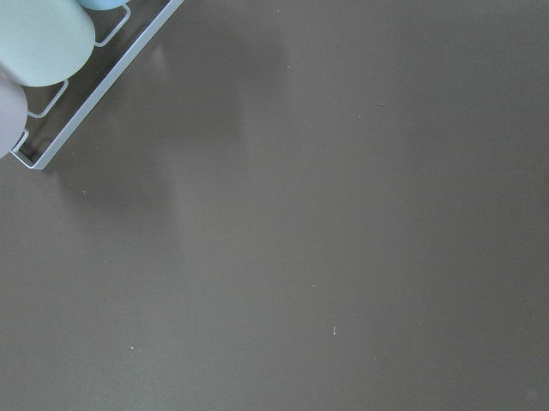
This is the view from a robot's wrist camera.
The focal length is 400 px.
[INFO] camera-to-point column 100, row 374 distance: 0.37m
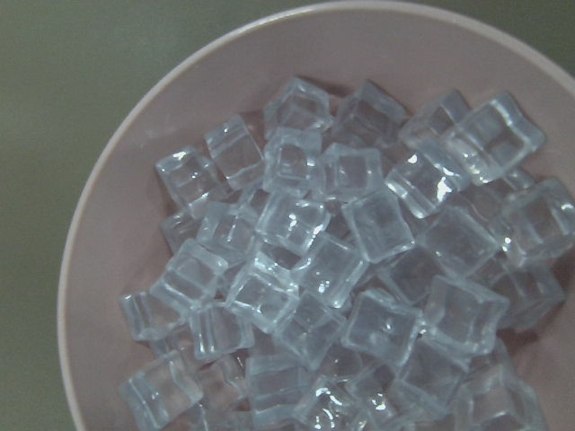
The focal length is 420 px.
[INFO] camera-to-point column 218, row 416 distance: 0.17m
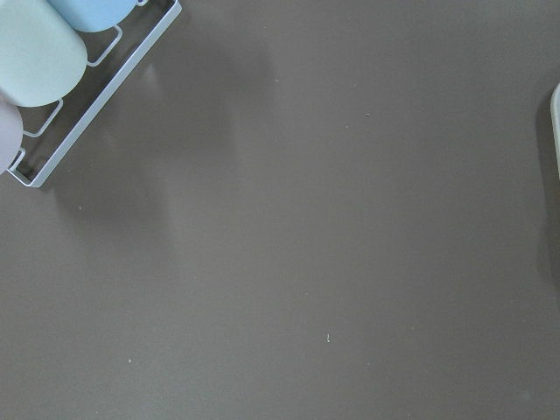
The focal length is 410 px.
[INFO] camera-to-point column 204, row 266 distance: 0.38m
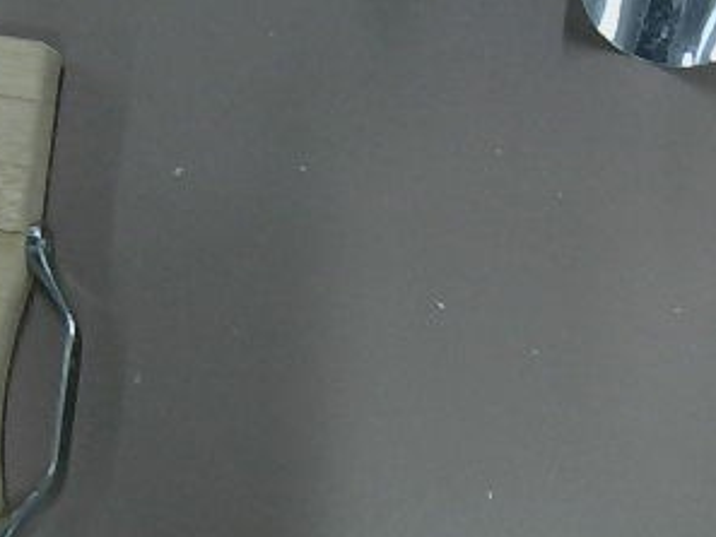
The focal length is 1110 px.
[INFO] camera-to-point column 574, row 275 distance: 0.39m
